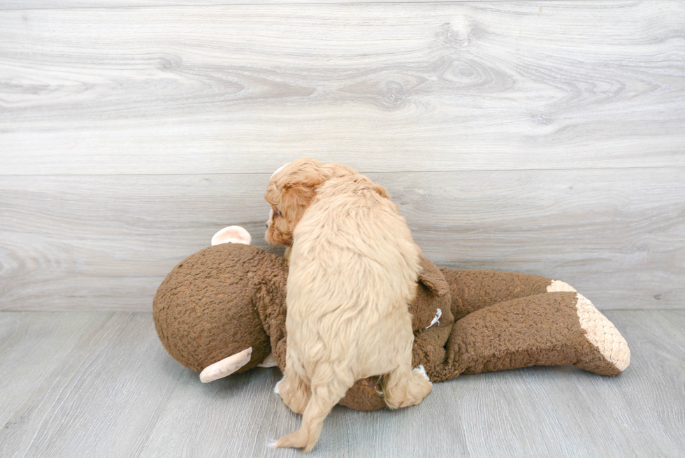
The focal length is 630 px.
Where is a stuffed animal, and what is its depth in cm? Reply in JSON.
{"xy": [443, 314], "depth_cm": 82.6}
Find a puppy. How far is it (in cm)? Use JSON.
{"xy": [342, 291], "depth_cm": 67.3}
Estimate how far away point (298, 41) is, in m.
0.869
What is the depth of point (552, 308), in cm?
82.9
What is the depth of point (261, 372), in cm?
85.2
